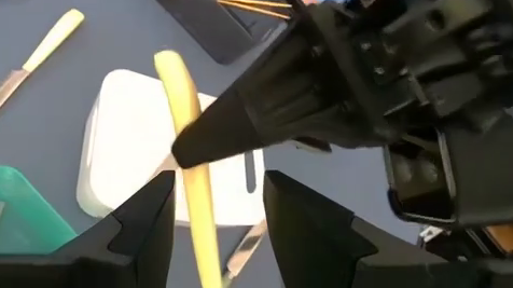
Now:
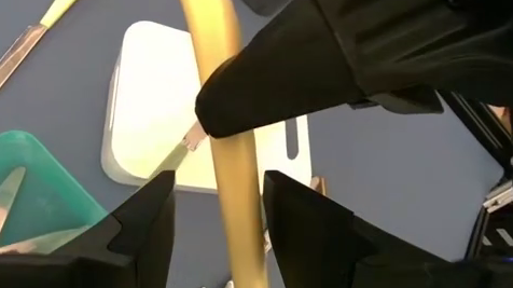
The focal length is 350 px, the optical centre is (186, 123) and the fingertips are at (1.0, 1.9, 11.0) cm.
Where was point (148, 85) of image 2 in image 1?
[124, 126]
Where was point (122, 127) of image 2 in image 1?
[100, 164]
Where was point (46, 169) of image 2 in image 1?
[27, 203]
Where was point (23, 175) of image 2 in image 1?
[1, 210]
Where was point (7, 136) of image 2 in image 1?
out of view
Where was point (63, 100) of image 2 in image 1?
[41, 139]
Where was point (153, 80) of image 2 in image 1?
[129, 122]
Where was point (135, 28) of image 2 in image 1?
[113, 75]
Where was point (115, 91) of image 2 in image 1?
[93, 130]
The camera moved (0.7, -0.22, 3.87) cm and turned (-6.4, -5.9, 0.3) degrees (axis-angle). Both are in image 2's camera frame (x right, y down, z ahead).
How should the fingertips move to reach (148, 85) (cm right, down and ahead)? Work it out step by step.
Same point in image 1: (124, 126)
Lens distortion: small, but the parallax is too slight for a reliable depth
Estimated depth ≈ 29.3 cm
Right of the camera = (x - centre x) × depth / focal length = (148 - 186) × 29.3 / 350 = -3.2 cm
Down from the camera = (y - centre y) × depth / focal length = (85 - 123) × 29.3 / 350 = -3.2 cm
Offset = (right, down, depth) - fingertips = (-3.2, -3.2, 29.3) - (1.0, 1.9, 11.0) = (-4.2, -5.1, 18.3) cm
Is that point where the fingertips would close? no
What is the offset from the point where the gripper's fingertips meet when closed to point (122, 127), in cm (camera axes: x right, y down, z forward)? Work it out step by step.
Same point in image 1: (100, 164)
Lens distortion: small
Without the rotation = (100, 164) rotated by (6.4, 5.9, -0.3) degrees = (138, 125)
Shift in x = 138 - 122 = 16 px
Pixels from centre = 138 - 186 = -48 px
Depth = (focal length × move right - pixels from centre × move ahead) / shift = (350 × 0.7 - (-48) × 3.87) / 16 = (245 - (-185.76)) / 16 = 430.76 / 16 = 26.9 cm
Right of the camera = (x - centre x) × depth / focal length = (122 - 186) × 26.9 / 350 = -4.9 cm
Down from the camera = (y - centre y) × depth / focal length = (127 - 123) × 26.9 / 350 = 0.3 cm
Offset = (right, down, depth) - fingertips = (-4.9, 0.3, 26.9) - (1.0, 1.9, 11.0) = (-5.9, -1.6, 15.9) cm
Is that point where the fingertips would close? no
